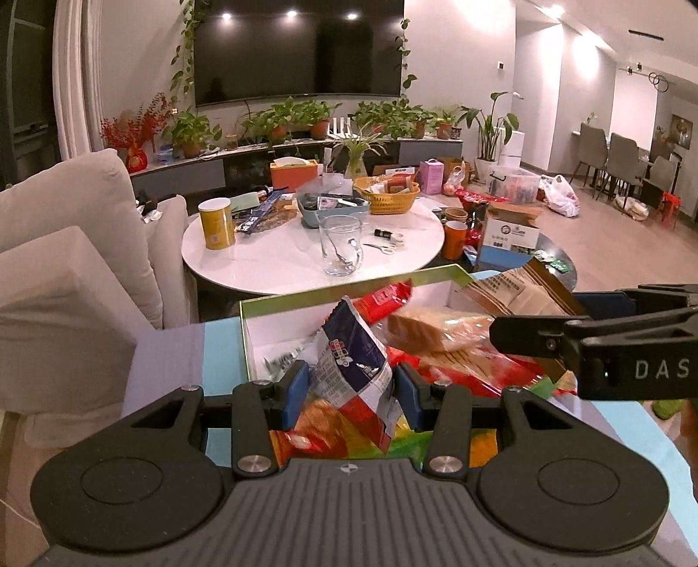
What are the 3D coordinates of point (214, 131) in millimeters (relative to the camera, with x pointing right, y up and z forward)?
(-930, 1115, 1932)

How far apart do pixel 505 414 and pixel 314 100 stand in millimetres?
2554

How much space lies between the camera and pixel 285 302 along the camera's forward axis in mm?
357

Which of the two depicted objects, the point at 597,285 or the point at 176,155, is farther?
the point at 176,155

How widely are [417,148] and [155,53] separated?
7.132 feet

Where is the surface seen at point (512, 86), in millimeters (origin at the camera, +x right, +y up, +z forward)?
(1749, 2198, 2654)

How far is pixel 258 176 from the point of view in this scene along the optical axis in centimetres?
214.4

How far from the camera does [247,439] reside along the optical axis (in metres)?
0.069

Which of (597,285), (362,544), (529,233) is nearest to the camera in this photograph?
(362,544)

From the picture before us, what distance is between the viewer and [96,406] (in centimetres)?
56.4

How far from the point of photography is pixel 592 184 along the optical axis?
3.415m

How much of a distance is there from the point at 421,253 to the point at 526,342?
2.216ft

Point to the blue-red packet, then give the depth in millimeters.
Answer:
(356, 371), 135 millimeters

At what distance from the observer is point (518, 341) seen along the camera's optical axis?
13.1cm

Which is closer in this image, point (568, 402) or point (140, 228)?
point (568, 402)

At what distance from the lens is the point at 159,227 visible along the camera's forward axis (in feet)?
2.327

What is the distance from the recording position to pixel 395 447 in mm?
206

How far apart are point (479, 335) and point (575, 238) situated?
2360mm
